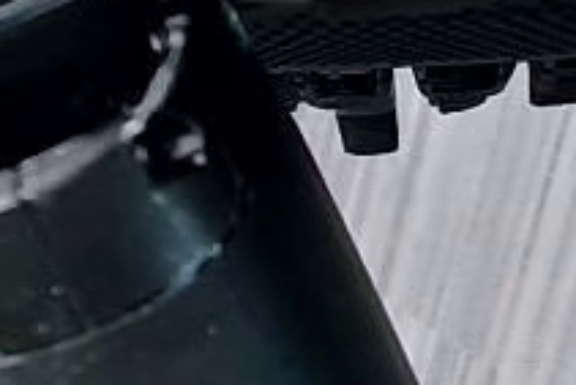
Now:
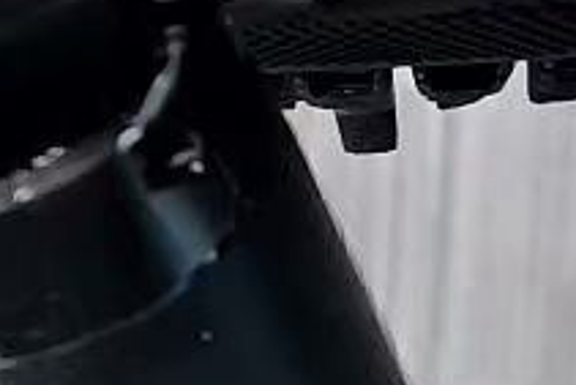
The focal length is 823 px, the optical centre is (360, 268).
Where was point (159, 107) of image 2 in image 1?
on the gripper
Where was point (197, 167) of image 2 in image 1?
on the gripper
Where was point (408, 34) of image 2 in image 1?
on the gripper
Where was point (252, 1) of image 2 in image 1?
on the gripper
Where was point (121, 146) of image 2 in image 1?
on the gripper
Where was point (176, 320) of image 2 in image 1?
on the gripper
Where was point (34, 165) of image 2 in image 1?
on the gripper
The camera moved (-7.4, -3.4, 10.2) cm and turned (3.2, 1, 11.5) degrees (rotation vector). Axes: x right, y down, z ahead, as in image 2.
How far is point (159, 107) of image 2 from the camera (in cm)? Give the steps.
Match in image 1: it moves with the camera, so can't triangulate
Estimated depth ~ 5.7 cm
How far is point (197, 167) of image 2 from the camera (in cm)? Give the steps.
Match in image 1: it moves with the camera, so can't triangulate
Estimated depth ~ 5.9 cm
